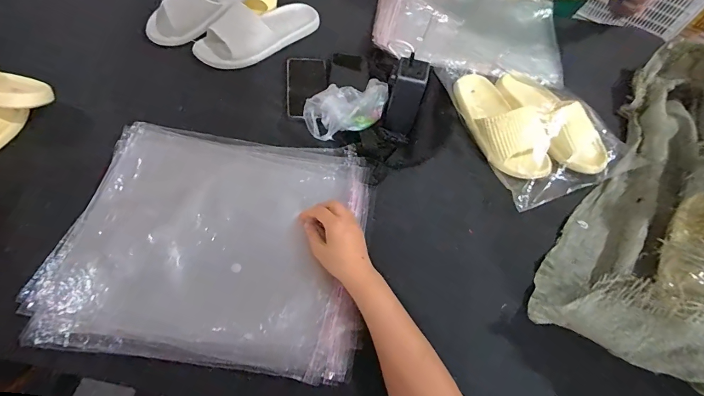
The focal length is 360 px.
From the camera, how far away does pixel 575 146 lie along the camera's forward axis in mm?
615

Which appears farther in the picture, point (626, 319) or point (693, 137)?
point (693, 137)

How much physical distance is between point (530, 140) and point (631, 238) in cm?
20.9

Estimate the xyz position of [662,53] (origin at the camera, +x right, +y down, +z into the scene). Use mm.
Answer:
(664, -310, 776)

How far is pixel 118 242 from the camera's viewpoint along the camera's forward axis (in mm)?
492

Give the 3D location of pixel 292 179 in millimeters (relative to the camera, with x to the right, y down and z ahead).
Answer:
(-94, -29, 562)

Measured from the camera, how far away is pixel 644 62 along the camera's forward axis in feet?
2.546

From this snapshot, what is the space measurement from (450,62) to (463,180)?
0.288 m

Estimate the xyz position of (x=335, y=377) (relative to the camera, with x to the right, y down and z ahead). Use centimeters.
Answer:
(-2.1, 21.7, 43.7)

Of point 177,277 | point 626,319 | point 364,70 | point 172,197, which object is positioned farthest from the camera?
point 364,70

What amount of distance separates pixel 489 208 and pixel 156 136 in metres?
0.539

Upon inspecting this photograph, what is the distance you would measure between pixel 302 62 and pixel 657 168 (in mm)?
664

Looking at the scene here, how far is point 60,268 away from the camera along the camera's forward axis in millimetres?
458

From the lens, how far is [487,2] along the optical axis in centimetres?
80.7

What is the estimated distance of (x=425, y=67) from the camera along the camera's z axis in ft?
1.859

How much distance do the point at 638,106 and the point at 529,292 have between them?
0.503 m

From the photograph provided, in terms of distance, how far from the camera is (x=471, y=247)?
55.1 cm

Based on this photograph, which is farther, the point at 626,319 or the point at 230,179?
the point at 230,179

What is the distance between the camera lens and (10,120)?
56.5cm

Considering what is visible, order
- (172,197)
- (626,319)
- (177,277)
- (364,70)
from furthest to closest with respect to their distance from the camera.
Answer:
(364,70) > (172,197) > (177,277) > (626,319)

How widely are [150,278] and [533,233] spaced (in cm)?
55.9

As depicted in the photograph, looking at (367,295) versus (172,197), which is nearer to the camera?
(367,295)

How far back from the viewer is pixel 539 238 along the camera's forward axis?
564 millimetres
